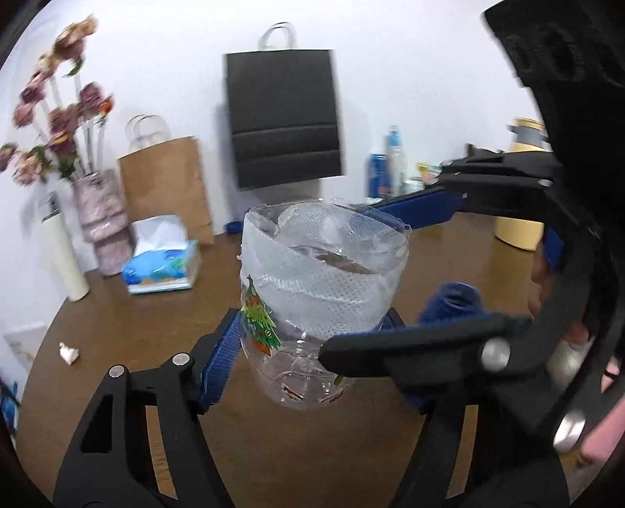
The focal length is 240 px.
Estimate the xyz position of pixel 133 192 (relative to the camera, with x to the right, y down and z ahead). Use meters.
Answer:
(-0.407, -0.130, 0.434)

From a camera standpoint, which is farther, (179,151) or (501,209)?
(179,151)

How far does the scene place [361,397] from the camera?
0.619ft

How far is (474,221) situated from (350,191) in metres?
0.399

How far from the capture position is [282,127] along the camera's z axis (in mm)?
463

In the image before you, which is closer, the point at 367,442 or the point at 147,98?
the point at 367,442

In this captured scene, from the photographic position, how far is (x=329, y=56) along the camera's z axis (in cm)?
42.1

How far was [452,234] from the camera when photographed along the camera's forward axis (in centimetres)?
51.2

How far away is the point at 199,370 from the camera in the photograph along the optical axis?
68mm

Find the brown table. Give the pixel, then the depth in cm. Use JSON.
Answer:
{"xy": [116, 335], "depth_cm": 25.3}

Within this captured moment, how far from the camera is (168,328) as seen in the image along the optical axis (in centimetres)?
28.0

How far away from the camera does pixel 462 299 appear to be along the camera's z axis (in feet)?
0.531

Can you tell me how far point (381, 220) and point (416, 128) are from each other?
0.840 metres

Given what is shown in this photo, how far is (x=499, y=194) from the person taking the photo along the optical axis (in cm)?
8.5

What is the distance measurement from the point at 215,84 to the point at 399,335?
25.10 inches

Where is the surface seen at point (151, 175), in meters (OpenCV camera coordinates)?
(-0.358, -0.166, 0.437)

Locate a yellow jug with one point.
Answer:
(519, 231)

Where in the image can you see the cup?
(318, 308)

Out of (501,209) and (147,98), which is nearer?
(501,209)

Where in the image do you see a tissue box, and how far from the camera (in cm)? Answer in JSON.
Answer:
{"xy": [162, 269], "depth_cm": 34.1}

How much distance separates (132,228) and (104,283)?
149mm
